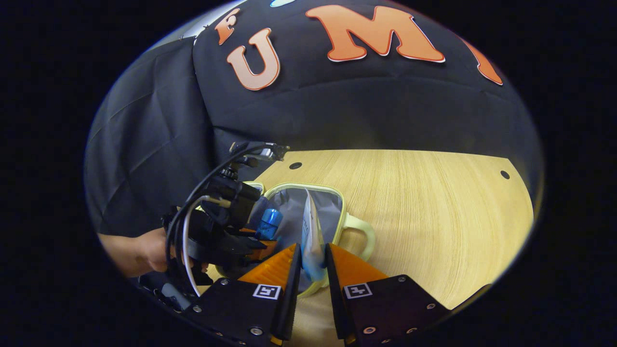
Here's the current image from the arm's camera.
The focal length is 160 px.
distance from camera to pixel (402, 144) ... 46.7cm
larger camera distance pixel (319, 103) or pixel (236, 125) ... Pixel (236, 125)
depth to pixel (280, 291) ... 6.3cm
